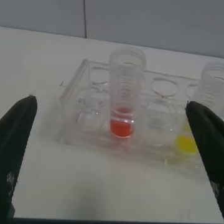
(1) The spot at pixel <24, 210> or the spot at pixel <127, 14>: which one is farther away from the camera?
Solution: The spot at pixel <127, 14>
(2) How far away does the rack located at <158, 124> sit from the point where this was shot?
Solution: Roughly 10.5 inches
(3) Who's farther from the camera here, the yellow tube located at <220, 99> or the spot at pixel <145, 130>?
Solution: The spot at pixel <145, 130>
(4) What is the true 3D distance from the yellow tube located at <220, 99> to the rack located at <158, 124>?
Solution: Roughly 4.1 inches
(5) What's the camera-distance offset of the spot at pixel <184, 78> beyond the spot at pixel <165, 174>?
Solution: Roughly 4.7 inches
(6) 20 inches: is the spot at pixel <88, 126> farther than that from the camera?
Solution: No
(7) how about the spot at pixel <202, 66>, is it farther than 40 inches from the camera
Solution: No
(8) Find the real distance, not the image one, between the spot at pixel <184, 78> and the spot at pixel <24, 210>.
Solution: Roughly 11.9 inches
